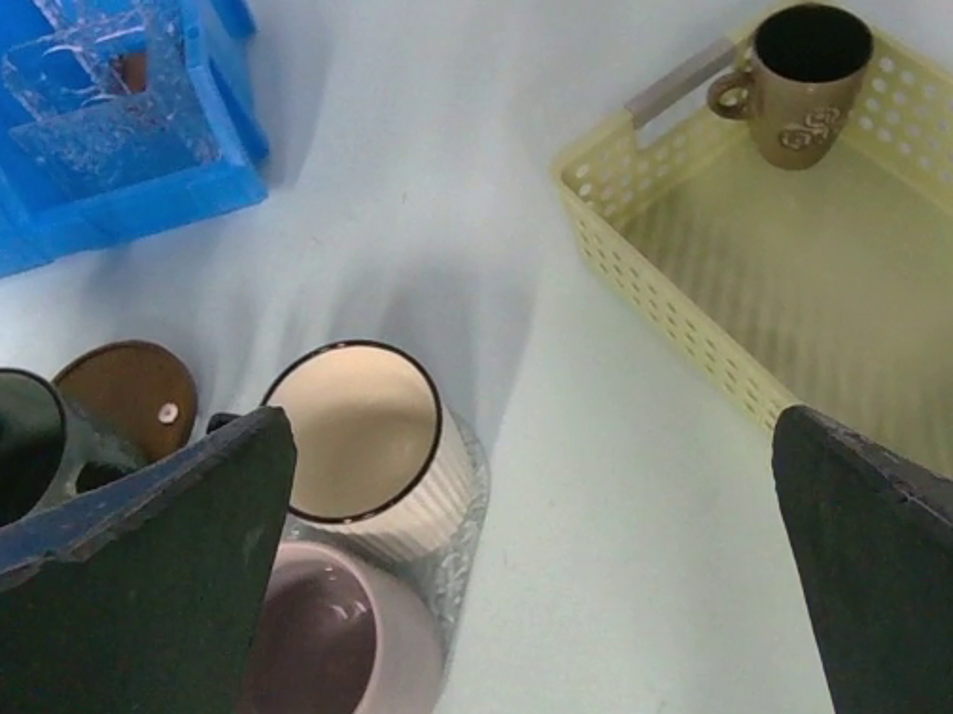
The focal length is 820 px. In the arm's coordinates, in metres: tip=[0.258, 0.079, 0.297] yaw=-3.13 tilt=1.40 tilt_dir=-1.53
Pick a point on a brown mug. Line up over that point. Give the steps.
Brown mug: at (789, 93)
Spot straight below the gripper: (625, 647)
Gap right in the picture ≈ 0.111 m
Gap up in the picture ≈ 0.279 m
Picture right, in the arm's axes = (cos(yaw), sin(yaw)) = (cos(-3.13), sin(-3.13)) = (-1.000, -0.012)
Picture up, in the arm's axes = (-sin(yaw), cos(yaw)) = (0.012, -1.000)
Move = gap right × picture right + gap up × picture up = 0.111 × (-1.000, -0.012) + 0.279 × (0.012, -1.000) = (-0.108, -0.280) m
Target = tip + move = (0.258, 0.079) + (-0.108, -0.280) = (0.150, -0.201) m
Length of the move = √((-0.108)² + (-0.280)²) = 0.300 m
Lined up already (within 0.02 m)? 0.300 ≥ 0.02, so no
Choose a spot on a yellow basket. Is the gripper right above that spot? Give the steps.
Yellow basket: at (940, 288)
Spot straight below the gripper: (625, 647)
Gap right in the picture ≈ 0.192 m
Gap up in the picture ≈ 0.193 m
Picture right, in the arm's axes = (cos(yaw), sin(yaw)) = (cos(-3.13), sin(-3.13)) = (-1.000, -0.012)
Picture up, in the arm's axes = (-sin(yaw), cos(yaw)) = (0.012, -1.000)
Move = gap right × picture right + gap up × picture up = 0.192 × (-1.000, -0.012) + 0.193 × (0.012, -1.000) = (-0.190, -0.195) m
Target = tip + move = (0.258, 0.079) + (-0.190, -0.195) = (0.068, -0.116) m
Length of the move = √((-0.190)² + (-0.195)²) = 0.272 m
Lined up (within 0.02 m)? 0.272 ≥ 0.02, so no
